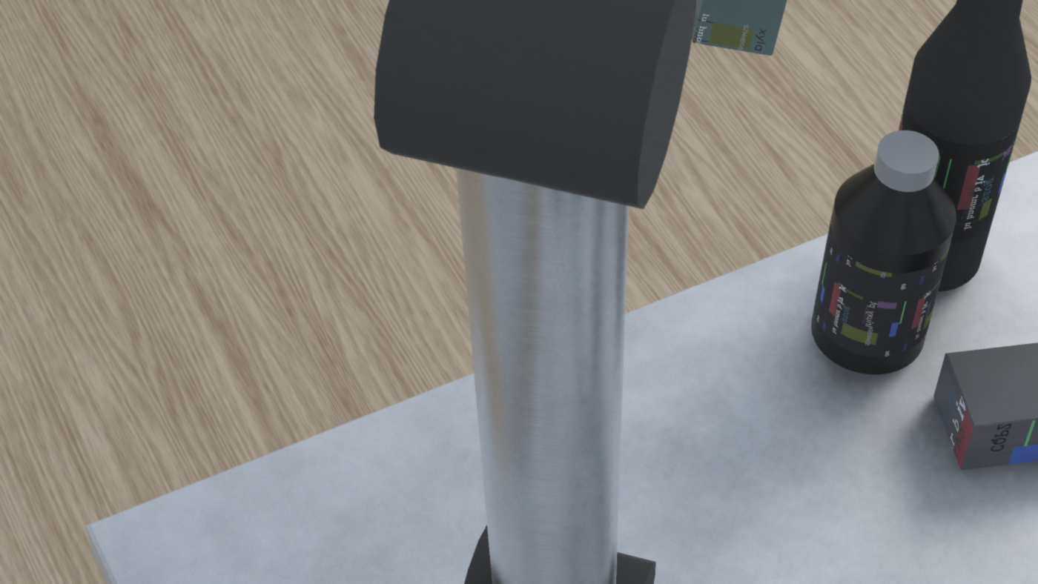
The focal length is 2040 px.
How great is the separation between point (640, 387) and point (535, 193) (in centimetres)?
53.2

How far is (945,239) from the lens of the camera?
102.5cm

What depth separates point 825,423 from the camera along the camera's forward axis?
3.508 ft

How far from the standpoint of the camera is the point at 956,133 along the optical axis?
1038 mm

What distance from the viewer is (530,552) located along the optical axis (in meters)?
0.754

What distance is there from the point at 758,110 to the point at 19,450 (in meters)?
0.927

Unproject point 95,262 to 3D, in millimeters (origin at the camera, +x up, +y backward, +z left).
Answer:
(32, -2214, 459)

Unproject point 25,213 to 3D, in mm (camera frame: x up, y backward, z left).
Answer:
(86, -2260, 546)

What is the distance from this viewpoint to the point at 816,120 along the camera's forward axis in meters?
2.375

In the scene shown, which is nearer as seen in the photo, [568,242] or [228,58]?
[568,242]

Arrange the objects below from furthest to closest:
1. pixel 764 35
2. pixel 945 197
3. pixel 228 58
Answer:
pixel 228 58 > pixel 945 197 > pixel 764 35

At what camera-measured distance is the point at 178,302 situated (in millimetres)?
2180

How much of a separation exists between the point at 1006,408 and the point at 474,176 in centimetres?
53.9

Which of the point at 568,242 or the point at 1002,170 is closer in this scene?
the point at 568,242

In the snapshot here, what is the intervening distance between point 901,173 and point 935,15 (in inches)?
61.38

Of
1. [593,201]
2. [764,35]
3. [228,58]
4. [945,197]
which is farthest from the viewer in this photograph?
[228,58]

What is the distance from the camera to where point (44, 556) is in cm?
196.7

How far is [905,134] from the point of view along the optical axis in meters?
1.014

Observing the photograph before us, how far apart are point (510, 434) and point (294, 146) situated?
5.525 feet

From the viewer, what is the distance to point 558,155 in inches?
20.77

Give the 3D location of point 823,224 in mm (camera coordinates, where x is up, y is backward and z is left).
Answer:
(74, -2267, -338)

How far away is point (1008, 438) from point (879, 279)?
0.104m

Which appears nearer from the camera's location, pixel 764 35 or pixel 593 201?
pixel 593 201
